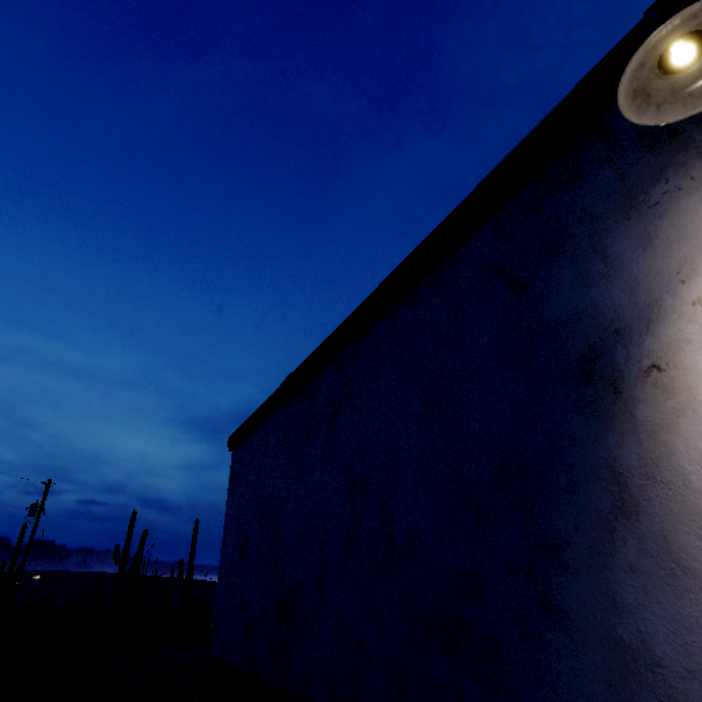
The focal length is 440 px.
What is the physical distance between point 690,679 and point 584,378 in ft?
3.95

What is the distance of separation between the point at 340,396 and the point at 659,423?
10.1ft

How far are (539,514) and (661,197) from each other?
1657 mm

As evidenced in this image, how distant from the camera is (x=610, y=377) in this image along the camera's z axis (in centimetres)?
216

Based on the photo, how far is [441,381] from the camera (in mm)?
3249

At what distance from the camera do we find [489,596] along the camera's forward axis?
2.50 meters

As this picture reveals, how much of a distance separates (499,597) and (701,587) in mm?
993

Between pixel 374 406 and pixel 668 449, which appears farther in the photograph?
pixel 374 406

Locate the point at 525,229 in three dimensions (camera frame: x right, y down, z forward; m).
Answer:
(1.11, -0.78, 2.84)

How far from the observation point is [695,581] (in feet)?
5.63

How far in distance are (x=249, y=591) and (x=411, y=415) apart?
3.97 meters

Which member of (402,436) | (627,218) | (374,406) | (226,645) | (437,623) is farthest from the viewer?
(226,645)

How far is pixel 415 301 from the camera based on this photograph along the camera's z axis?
3782 millimetres

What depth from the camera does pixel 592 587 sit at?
203 cm

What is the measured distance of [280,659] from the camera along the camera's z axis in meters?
4.55

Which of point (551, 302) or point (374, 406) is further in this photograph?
point (374, 406)

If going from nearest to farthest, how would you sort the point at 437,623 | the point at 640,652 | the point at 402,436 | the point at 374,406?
1. the point at 640,652
2. the point at 437,623
3. the point at 402,436
4. the point at 374,406

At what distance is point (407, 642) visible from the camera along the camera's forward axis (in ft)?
9.77

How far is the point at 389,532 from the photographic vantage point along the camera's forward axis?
11.2ft

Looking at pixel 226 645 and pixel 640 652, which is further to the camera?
pixel 226 645

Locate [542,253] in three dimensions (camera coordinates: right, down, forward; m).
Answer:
(1.15, -0.59, 2.68)

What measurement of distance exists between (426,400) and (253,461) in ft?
14.2

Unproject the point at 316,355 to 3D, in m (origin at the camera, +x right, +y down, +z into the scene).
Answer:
(-0.43, 0.06, 5.29)
